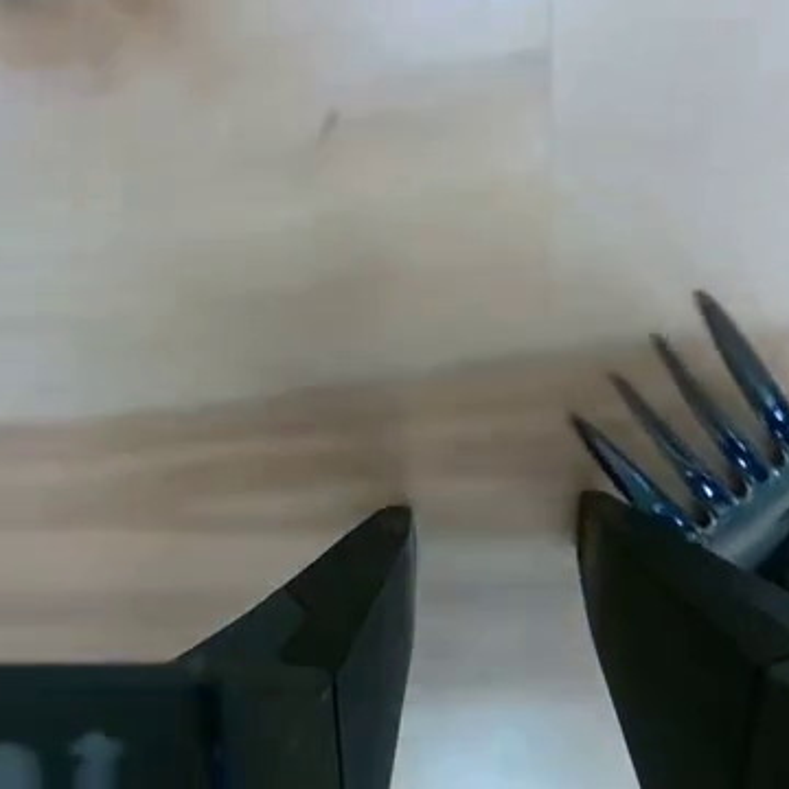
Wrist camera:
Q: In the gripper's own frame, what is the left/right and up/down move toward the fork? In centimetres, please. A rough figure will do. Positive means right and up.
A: [4, 0]
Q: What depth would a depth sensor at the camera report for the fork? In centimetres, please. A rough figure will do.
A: 10
